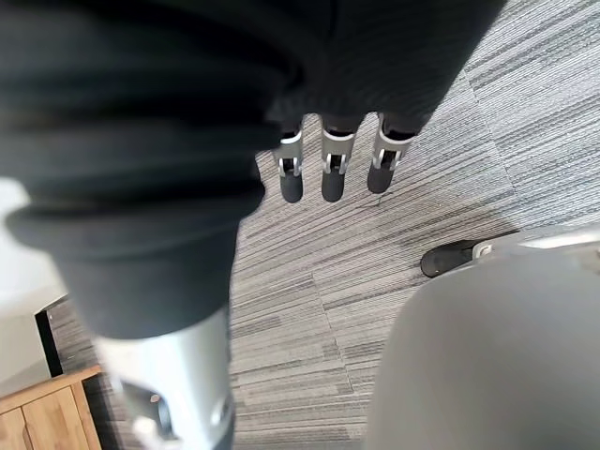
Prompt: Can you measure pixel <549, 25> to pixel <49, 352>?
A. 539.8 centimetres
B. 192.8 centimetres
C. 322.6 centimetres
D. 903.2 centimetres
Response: B

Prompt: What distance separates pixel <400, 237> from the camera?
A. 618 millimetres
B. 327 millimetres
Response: A

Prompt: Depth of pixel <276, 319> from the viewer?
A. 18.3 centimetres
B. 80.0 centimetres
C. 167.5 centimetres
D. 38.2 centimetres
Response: B

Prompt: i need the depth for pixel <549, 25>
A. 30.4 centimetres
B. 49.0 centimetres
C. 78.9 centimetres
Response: B

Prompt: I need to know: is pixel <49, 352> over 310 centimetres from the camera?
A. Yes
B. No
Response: B

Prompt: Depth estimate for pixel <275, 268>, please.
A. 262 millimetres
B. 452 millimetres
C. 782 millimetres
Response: C

